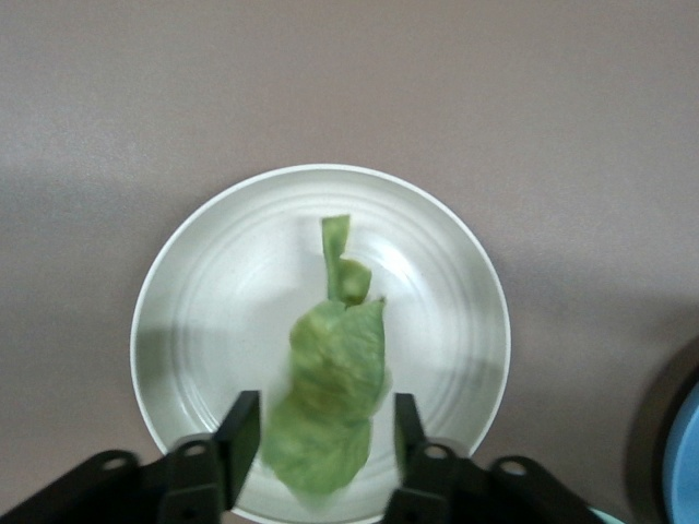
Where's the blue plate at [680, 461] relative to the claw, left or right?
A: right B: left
A
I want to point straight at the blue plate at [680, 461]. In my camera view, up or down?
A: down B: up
A
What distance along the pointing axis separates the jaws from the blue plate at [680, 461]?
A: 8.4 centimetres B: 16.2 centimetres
A
